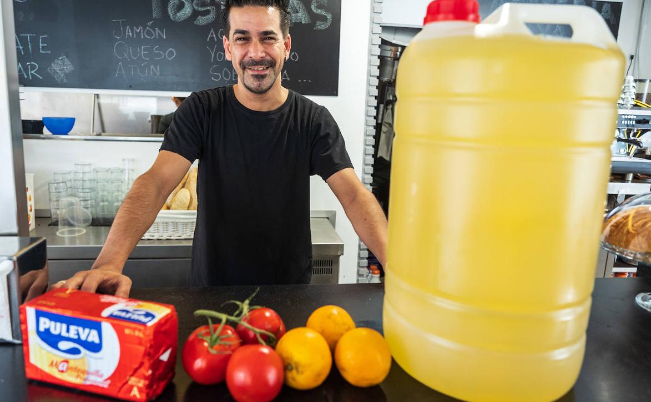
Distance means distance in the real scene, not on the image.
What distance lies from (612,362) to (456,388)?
0.32m

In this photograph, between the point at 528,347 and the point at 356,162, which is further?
the point at 356,162

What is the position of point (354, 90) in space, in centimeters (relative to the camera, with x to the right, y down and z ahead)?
(17, -65, 281)

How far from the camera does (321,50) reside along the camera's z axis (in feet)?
8.93

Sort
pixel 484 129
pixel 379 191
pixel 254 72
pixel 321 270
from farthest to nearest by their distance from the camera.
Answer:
pixel 379 191, pixel 321 270, pixel 254 72, pixel 484 129

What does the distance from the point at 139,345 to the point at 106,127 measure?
2475 mm

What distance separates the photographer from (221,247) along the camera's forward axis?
71.1 inches

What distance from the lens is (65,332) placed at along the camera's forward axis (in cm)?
63

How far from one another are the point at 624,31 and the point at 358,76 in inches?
111

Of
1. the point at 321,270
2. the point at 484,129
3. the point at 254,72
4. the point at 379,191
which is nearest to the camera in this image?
the point at 484,129

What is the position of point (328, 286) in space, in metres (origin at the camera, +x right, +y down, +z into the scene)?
(0.01, 0.20, 1.09)

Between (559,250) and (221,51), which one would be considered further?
(221,51)

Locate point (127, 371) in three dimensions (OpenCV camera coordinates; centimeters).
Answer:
(-26, 22, 61)

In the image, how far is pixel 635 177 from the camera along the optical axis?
11.8 feet

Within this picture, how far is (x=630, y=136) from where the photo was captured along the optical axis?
11.7 feet

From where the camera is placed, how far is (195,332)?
2.24ft

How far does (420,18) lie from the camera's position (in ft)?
12.3

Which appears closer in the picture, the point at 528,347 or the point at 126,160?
the point at 528,347

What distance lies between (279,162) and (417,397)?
4.08ft

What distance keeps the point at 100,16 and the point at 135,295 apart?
2089 mm

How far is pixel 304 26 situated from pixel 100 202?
1491mm

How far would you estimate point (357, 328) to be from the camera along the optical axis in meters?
0.70

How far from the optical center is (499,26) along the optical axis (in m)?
0.58
